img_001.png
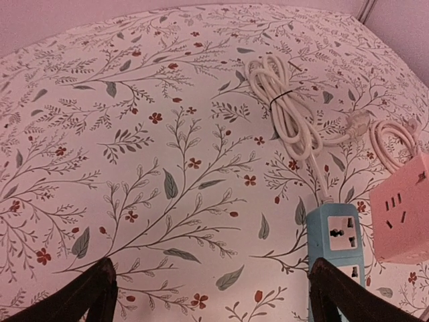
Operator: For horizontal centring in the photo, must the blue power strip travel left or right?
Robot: left
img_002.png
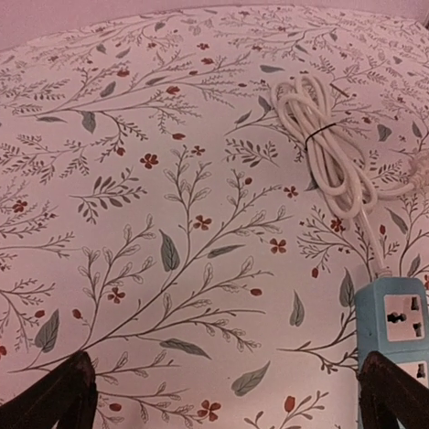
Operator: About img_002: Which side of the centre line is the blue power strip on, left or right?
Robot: right
